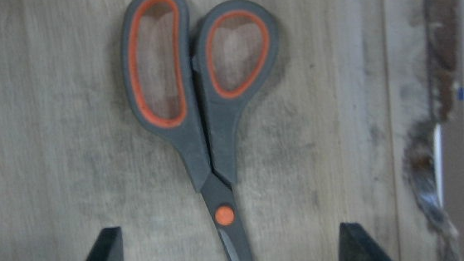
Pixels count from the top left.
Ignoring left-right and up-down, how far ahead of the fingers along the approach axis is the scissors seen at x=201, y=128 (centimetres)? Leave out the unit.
4.0
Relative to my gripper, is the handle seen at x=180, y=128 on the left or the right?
left
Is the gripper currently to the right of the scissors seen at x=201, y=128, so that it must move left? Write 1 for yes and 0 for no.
1
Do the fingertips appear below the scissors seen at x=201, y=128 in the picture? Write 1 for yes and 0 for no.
1
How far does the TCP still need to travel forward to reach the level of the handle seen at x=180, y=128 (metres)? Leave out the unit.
0.038
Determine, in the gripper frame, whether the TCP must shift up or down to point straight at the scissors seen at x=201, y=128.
up
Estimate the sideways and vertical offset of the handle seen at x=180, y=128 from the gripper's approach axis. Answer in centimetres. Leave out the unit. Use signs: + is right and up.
(-2.2, 3.8)
